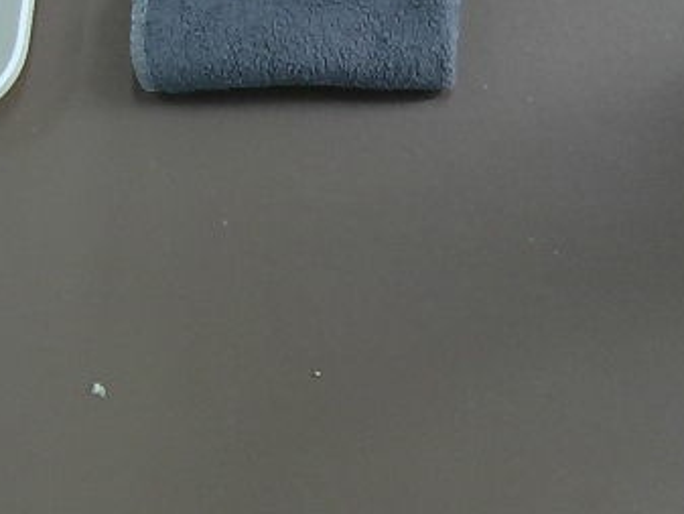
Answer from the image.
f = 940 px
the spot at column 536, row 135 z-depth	354 millimeters.
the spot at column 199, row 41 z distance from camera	361 millimeters.
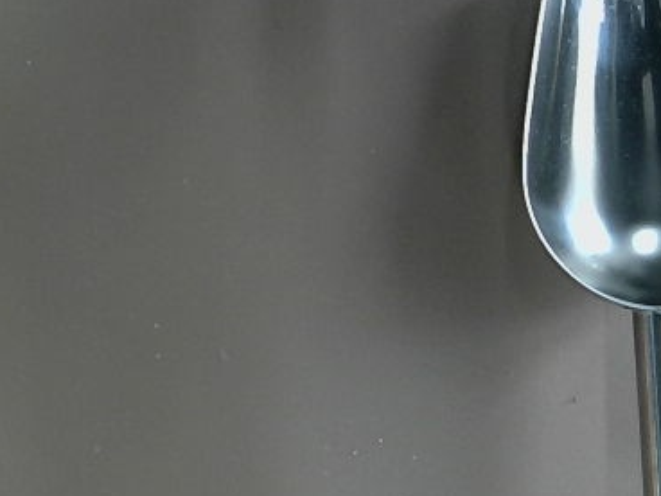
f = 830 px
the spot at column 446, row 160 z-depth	331 millimeters.
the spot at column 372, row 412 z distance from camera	339 millimeters.
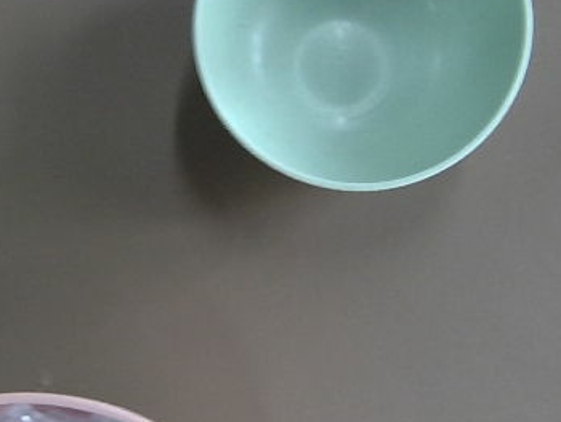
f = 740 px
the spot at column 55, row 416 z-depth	278 millimeters.
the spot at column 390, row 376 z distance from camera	349 millimeters.
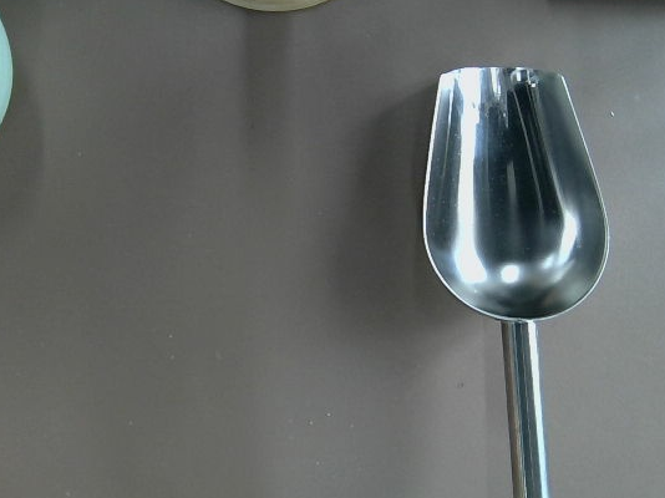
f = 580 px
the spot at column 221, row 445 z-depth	332 millimeters.
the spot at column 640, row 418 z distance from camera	338 millimeters.
